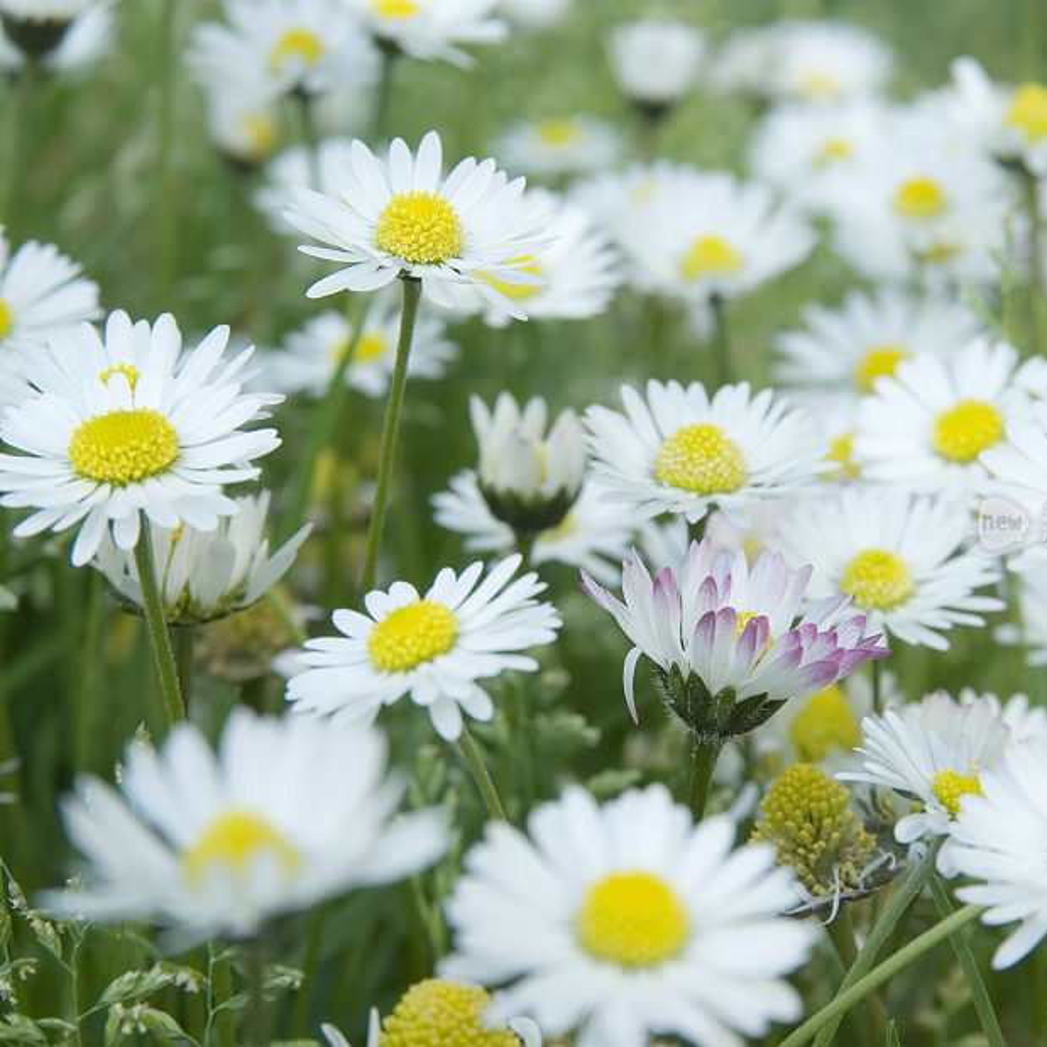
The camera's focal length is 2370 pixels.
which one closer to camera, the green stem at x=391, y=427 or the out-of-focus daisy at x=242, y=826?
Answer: The out-of-focus daisy
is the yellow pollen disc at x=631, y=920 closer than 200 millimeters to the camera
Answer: Yes
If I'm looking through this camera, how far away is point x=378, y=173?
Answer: 231 millimeters
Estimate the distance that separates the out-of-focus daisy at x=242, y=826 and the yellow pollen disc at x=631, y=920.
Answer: 27 millimeters
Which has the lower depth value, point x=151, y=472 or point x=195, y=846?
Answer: Point x=195, y=846
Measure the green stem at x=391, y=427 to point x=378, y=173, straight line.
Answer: 28 millimeters
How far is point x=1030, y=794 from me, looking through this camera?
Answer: 187 millimeters
